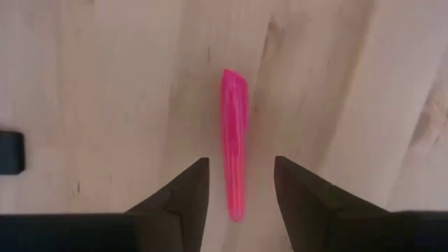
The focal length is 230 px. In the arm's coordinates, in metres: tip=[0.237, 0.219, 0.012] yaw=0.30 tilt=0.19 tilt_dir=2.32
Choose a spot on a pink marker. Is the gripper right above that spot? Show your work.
Pink marker: pixel (234, 140)
Where the gripper would land: (243, 154)
Error right in the image ≈ -0.005 m
Error up in the image ≈ 0.009 m
Image right, in the arm's axes = (cos(yaw), sin(yaw)) = (cos(0.30), sin(0.30)) = (0.955, 0.296)
Image up, in the arm's axes = (-sin(yaw), cos(yaw)) = (-0.296, 0.955)
Move = error right × image right + error up × image up = -0.005 × (0.955, 0.296) + 0.009 × (-0.296, 0.955) = (-0.007, 0.007) m
Target = tip + move = (0.237, 0.219) + (-0.007, 0.007) = (0.230, 0.226) m
Length of the move = √((-0.007)² + 0.007²) = 0.010 m
Lined up (within 0.02 m)? 0.010 < 0.02, so yes
